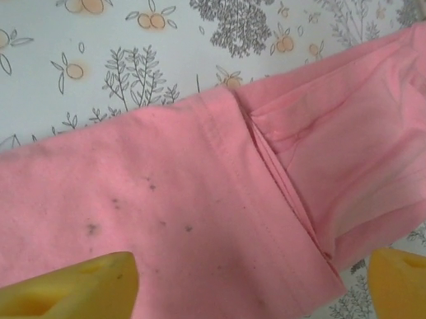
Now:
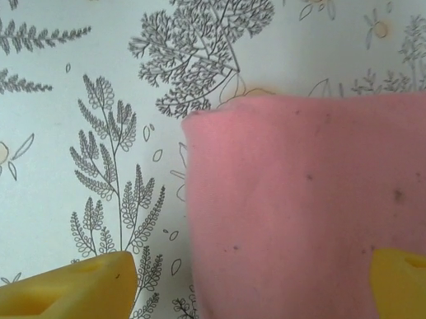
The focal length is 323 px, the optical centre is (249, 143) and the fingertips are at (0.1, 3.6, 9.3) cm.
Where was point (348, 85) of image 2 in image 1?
[44, 134]
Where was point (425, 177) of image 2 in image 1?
[124, 201]
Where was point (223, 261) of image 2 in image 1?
out of view
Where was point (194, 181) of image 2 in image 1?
out of view
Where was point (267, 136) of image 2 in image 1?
out of view
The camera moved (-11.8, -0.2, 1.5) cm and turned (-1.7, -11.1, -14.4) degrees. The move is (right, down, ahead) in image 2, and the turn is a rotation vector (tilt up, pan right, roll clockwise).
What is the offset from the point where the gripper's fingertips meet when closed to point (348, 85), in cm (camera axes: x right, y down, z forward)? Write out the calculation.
Match in image 1: (44, 134)
Lens distortion: small
With the camera's turn undone = (44, 134) rotated by (1.7, 11.1, 14.4) degrees = (131, 87)
Disparity in x = 131 - 348 = -217 px
Pixels from centre = 131 - 249 = -118 px
Depth = (focal length · move right - pixels from centre · move ahead) / disparity = (323 · (-11.8) - (-118) · 1.5) / (-217) = (-3811.4 - (-177)) / (-217) = -3634.4 / (-217) = 16.7 cm
Right of the camera = (x - centre x) · depth / focal length = (348 - 249) · 16.7 / 323 = 5.1 cm
Down from the camera = (y - centre y) · depth / focal length = (85 - 143) · 16.7 / 323 = -3.0 cm
From the fingertips = (right, down, depth) - fingertips = (5.1, -3.0, 16.7) - (0.1, 3.6, 9.3) = (5.0, -6.6, 7.4) cm
Between the fingers? no
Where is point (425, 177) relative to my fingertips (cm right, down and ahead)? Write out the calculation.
Match in image 1: (124, 201)
Lens distortion: small
With the camera's turn undone = (124, 201) rotated by (1.7, 11.1, 14.4) degrees = (183, 165)
Disparity in x = 183 - 425 = -242 px
Pixels from centre = 183 - 249 = -66 px
Depth = (focal length · move right - pixels from centre · move ahead) / disparity = (323 · (-11.8) - (-66) · 1.5) / (-242) = (-3811.4 - (-99)) / (-242) = -3712.4 / (-242) = 15.3 cm
Right of the camera = (x - centre x) · depth / focal length = (425 - 249) · 15.3 / 323 = 8.3 cm
Down from the camera = (y - centre y) · depth / focal length = (177 - 143) · 15.3 / 323 = 1.6 cm
From the fingertips = (right, down, depth) - fingertips = (8.3, 1.6, 15.3) - (0.1, 3.6, 9.3) = (8.2, -2.0, 6.0) cm
Between the fingers? no
